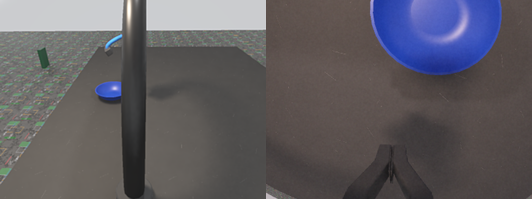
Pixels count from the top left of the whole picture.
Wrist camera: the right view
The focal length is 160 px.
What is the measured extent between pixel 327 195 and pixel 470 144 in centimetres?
54.1

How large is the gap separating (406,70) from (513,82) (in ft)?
0.608

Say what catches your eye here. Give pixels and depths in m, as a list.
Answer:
- bowl [436,21]: 0.180 m

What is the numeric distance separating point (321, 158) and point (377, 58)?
299 mm

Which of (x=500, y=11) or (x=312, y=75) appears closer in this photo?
(x=500, y=11)

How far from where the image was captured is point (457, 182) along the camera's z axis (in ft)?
1.241

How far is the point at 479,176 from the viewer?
367 millimetres

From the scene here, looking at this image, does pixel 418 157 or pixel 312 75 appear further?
pixel 418 157

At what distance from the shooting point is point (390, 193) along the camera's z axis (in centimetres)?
42.2

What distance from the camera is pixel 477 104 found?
0.245m

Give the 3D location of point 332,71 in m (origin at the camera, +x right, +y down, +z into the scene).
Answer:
(-0.105, -0.043, 0.228)

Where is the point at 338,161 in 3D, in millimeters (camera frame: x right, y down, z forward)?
(-150, 153, 348)

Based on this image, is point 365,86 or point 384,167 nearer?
point 384,167

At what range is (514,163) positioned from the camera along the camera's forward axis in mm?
342

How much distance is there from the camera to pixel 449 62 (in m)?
0.185

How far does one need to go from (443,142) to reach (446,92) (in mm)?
113

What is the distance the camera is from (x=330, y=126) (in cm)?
28.7

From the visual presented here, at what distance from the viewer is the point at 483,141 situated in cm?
29.1
